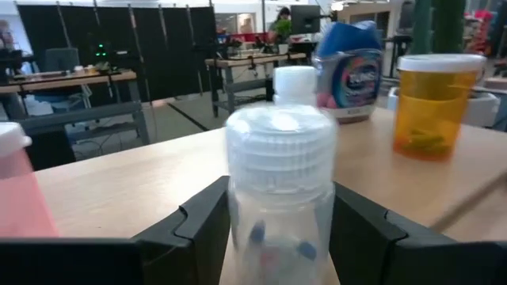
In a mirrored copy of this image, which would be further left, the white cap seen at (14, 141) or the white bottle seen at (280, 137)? The white bottle.
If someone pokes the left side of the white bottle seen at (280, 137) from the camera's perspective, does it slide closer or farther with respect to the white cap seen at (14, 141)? Farther.
